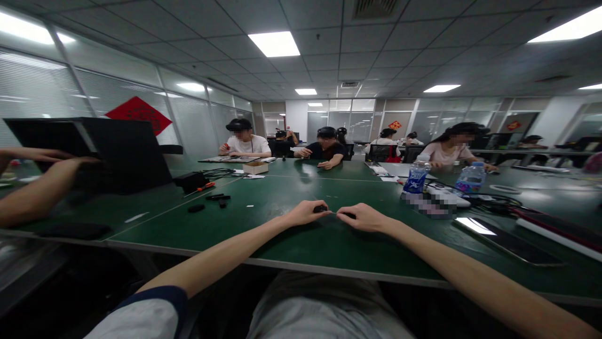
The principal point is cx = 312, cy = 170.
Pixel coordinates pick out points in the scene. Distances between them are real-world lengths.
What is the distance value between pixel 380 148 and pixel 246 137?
2.119 meters

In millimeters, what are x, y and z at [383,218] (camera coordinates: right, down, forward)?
(163, 147, 335)

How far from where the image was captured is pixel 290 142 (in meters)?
2.988

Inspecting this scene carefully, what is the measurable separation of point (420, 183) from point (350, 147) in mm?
2096

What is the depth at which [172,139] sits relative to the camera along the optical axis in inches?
139.15

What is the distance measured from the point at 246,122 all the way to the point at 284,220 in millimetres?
1448

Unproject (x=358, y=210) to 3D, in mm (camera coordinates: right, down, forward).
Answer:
(109, 127, 348)

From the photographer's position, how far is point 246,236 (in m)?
0.291

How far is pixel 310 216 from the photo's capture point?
377 millimetres

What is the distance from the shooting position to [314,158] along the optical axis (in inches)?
58.92

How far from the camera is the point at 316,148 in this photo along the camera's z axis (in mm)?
1475

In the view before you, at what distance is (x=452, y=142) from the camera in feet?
4.221

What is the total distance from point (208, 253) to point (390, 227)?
358 millimetres

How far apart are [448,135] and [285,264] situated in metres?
1.729

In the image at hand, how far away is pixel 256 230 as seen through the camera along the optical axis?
12.19 inches

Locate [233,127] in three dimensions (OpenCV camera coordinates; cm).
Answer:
(-72.9, -52.2, 135.3)

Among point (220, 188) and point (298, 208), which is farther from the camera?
point (220, 188)

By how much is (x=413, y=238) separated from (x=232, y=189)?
66.8 centimetres

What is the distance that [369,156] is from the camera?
277.6cm
